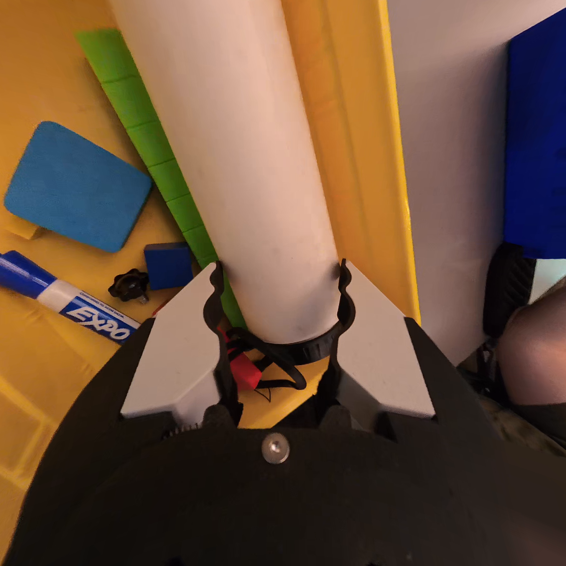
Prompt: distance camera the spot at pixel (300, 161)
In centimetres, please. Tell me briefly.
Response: The camera sees the spot at pixel (300, 161) at a depth of 11.1 centimetres.

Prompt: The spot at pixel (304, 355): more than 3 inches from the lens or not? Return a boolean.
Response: True

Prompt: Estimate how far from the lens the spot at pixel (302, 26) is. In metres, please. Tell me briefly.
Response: From where the picture was taken, the spot at pixel (302, 26) is about 0.114 metres away.

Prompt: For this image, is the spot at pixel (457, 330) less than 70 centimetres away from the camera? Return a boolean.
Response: True

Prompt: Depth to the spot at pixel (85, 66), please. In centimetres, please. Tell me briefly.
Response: From the viewpoint of this photo, the spot at pixel (85, 66) is 12.8 centimetres away.

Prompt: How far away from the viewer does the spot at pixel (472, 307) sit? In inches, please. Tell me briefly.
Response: Relative to the camera, the spot at pixel (472, 307) sits at a depth of 15.8 inches.

